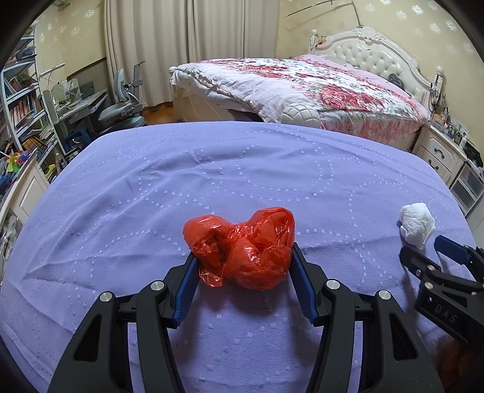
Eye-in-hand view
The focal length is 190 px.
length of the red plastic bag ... 5.4 centimetres
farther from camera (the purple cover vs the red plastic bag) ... The purple cover
